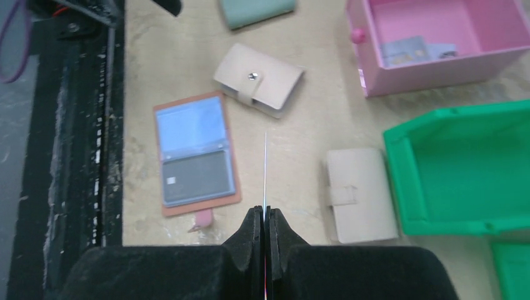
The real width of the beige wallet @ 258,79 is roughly 73 millimetres.
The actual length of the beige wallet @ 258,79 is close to 106 millimetres.
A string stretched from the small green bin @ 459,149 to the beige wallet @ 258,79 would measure 269 millimetres.
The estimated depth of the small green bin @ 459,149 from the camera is 336 millimetres.
